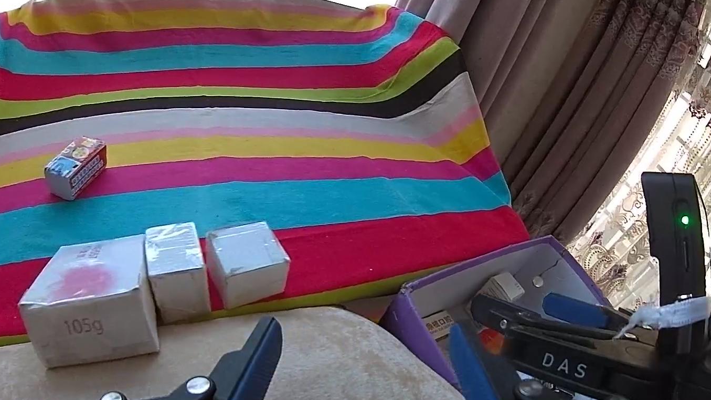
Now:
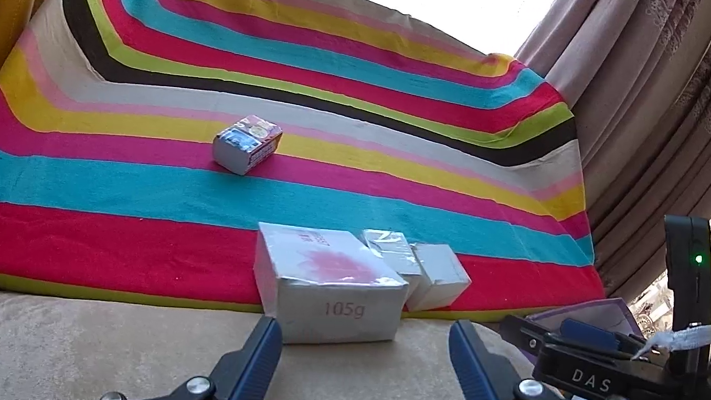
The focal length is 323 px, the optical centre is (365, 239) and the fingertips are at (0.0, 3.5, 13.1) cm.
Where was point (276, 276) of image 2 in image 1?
[20, 301]
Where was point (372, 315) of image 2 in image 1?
[113, 328]
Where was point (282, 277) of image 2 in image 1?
[21, 303]
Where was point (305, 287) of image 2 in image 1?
[38, 309]
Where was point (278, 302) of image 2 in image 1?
[30, 328]
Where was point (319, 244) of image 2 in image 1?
[87, 259]
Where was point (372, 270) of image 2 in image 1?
[114, 277]
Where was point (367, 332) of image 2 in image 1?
[118, 346]
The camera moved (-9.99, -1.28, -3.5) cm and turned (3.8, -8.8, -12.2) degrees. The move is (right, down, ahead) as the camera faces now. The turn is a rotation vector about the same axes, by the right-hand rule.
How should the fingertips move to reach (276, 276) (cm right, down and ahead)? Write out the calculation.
In image 1: (20, 301)
Lens distortion: too large to triangulate
Depth by eye ≈ 13.2 cm
Right of the camera ≈ -3.8 cm
Down from the camera ≈ 1.6 cm
From the fingertips = (right, down, depth) - fingertips = (-3.8, 1.6, 13.2) - (0.0, 3.5, 13.1) = (-3.8, -1.9, 0.1) cm
If I closed now, would that point be between the fingertips? maybe
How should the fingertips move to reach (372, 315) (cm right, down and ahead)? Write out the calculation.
In image 1: (113, 328)
Lens distortion: too large to triangulate
Depth by eye ≈ 15.0 cm
Right of the camera = (x - centre x) * depth / focal length = (372 - 365) * 15.0 / 323 = 0.3 cm
Down from the camera = (y - centre y) * depth / focal length = (315 - 239) * 15.0 / 323 = 3.5 cm
From the fingertips = (right, down, depth) - fingertips = (0.3, 3.5, 15.0) - (0.0, 3.5, 13.1) = (0.3, 0.0, 1.9) cm
If I closed now, would that point be between the fingertips? no
